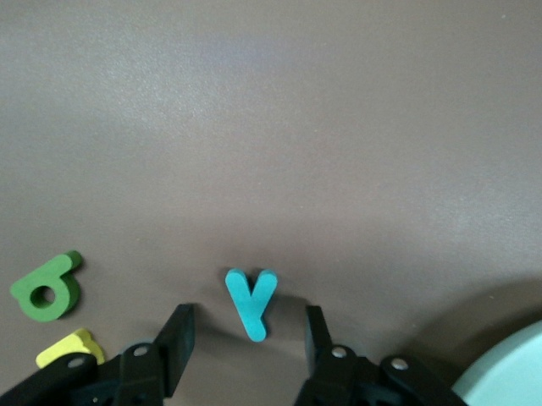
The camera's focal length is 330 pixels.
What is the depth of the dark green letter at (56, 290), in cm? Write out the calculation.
Real size ≈ 2.4 cm
Opposite edges: (40, 266), (69, 310)
Size in the image = √((69 - 40)² + (310 - 266)²) = 53 px
Distance = focal length × real size / size in the image = 330 × 2.4 / 53 = 14.9 cm
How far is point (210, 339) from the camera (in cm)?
15.9
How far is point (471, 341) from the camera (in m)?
0.159
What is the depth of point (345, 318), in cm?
15.9
